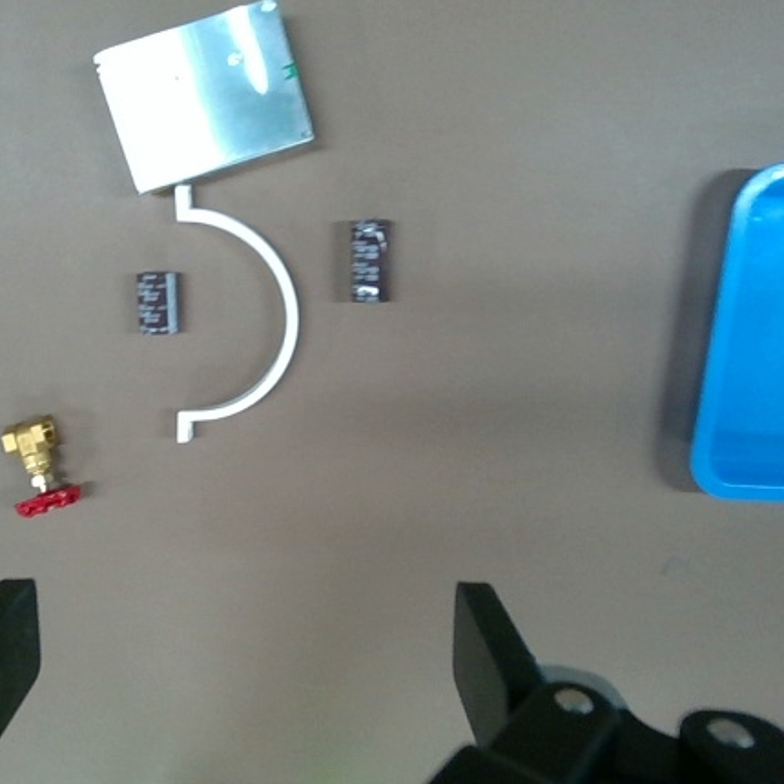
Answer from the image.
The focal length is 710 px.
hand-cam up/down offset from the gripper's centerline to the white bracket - Up: 13.3 centimeters
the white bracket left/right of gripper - Left
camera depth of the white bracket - 52.0 centimeters
